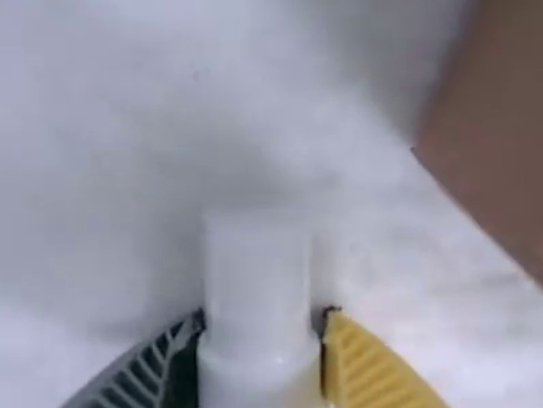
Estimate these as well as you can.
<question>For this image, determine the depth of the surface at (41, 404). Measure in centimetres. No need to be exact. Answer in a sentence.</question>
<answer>Relative to the camera, the surface at (41, 404) sits at a depth of 13 centimetres.</answer>
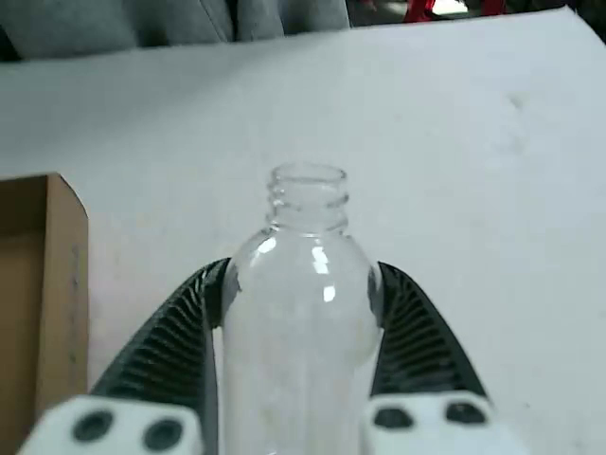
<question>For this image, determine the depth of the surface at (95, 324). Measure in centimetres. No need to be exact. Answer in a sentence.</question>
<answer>Relative to the camera, the surface at (95, 324) sits at a depth of 27 centimetres.</answer>
